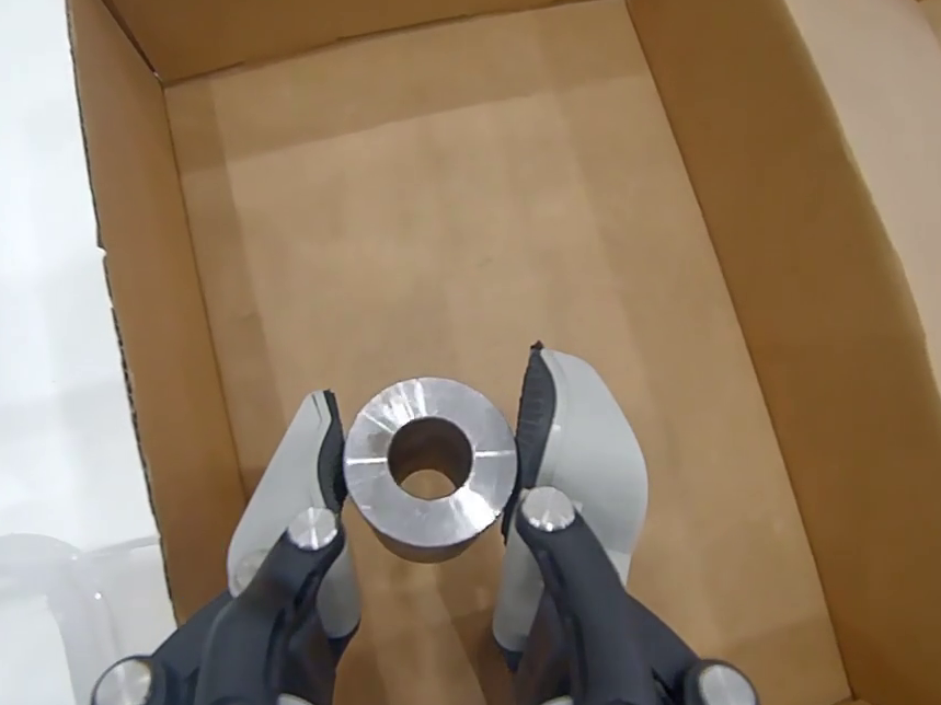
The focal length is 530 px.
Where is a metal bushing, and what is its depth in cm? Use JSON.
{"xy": [373, 467], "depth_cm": 11.0}
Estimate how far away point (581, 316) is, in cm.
20.2
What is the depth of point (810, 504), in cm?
19.0
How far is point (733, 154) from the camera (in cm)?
18.7
